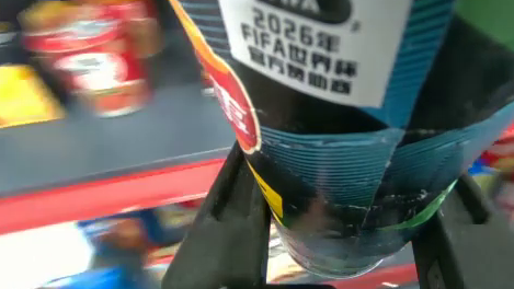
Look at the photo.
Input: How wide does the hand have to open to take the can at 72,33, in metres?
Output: Just about 0.081 metres.
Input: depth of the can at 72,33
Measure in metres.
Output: It's roughly 0.349 metres from the lens.
